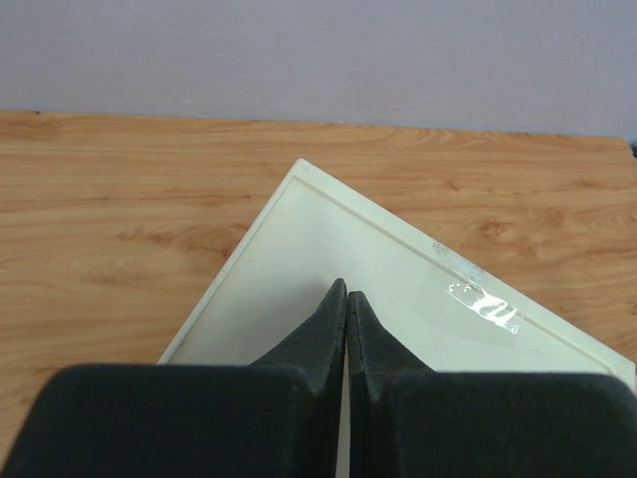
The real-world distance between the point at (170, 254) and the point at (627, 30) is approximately 21 in.
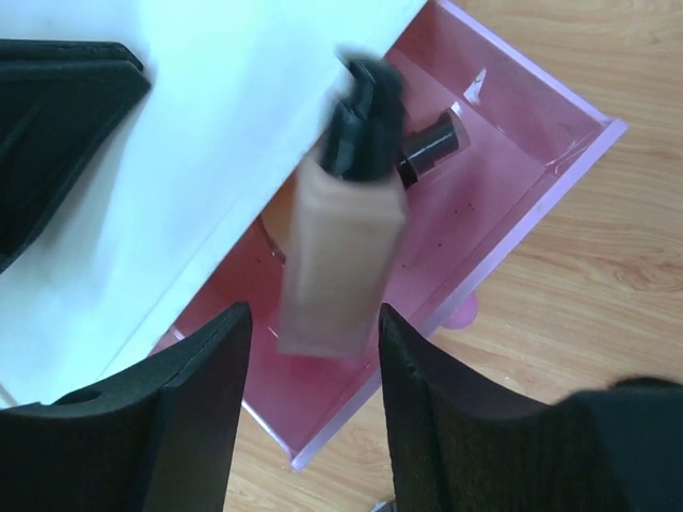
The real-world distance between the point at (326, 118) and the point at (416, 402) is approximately 4 in.
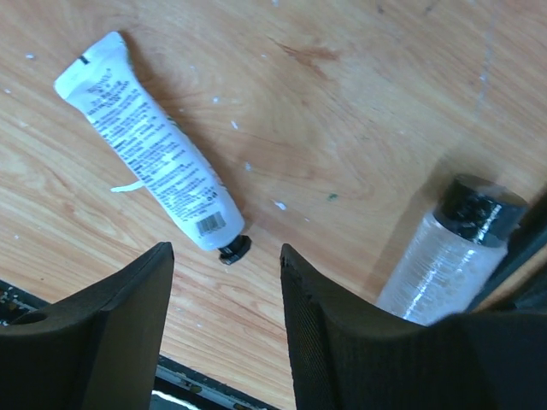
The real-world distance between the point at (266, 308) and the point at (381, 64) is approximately 6 in.
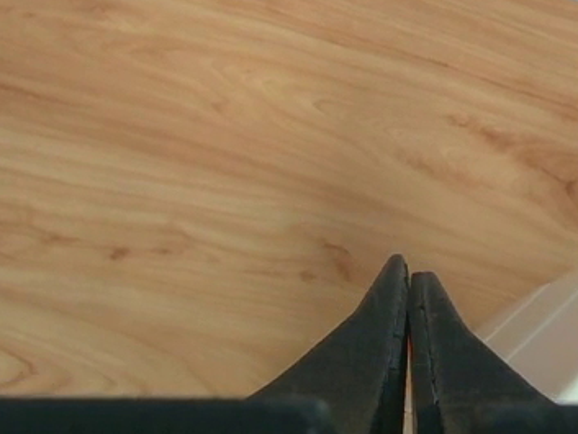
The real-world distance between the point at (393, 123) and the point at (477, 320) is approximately 5 in.
